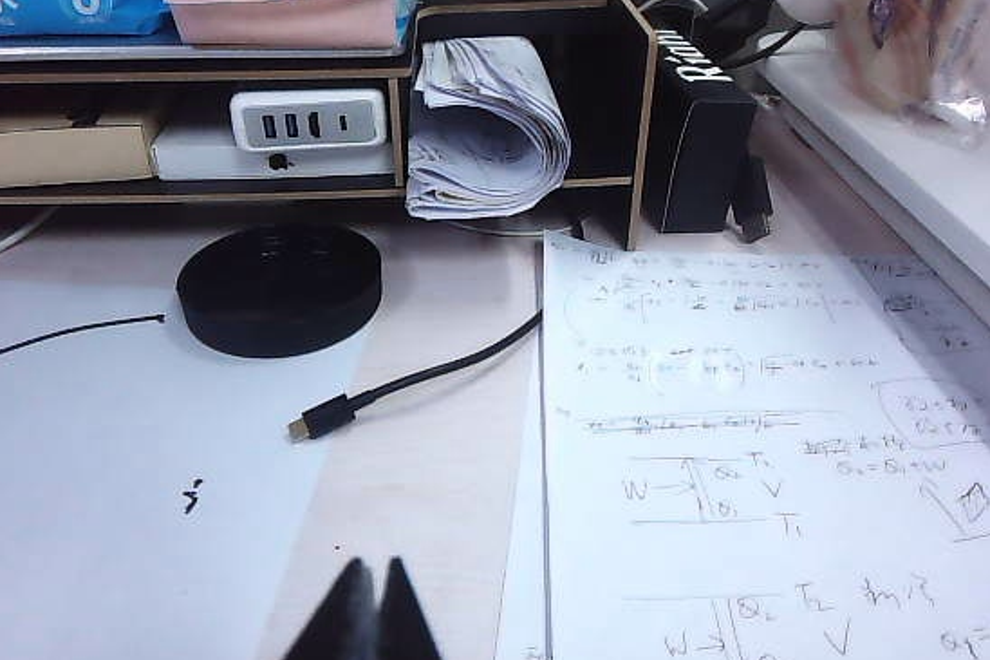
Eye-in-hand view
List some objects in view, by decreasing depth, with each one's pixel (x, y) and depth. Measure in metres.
1. black box: [701, 120]; 0.435 m
2. white power strip: [317, 118]; 0.416 m
3. black round puck: [284, 290]; 0.405 m
4. black USB cable: [320, 420]; 0.331 m

